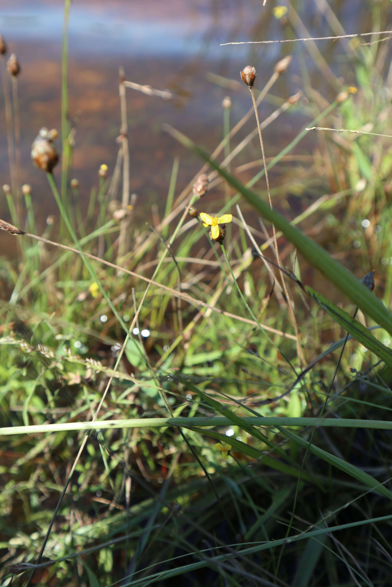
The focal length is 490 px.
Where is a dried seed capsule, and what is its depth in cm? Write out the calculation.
Position in the image: (44, 150)
Edges: (44, 171), (45, 128)
Span in pixels = sqrt((45 - 44)**2 + (171 - 128)**2) = 43 px
Real span ~ 1.8 cm
Distance from the camera = focal length * real span / span in pixels = 490 * 1.8 / 43 = 20.5 cm
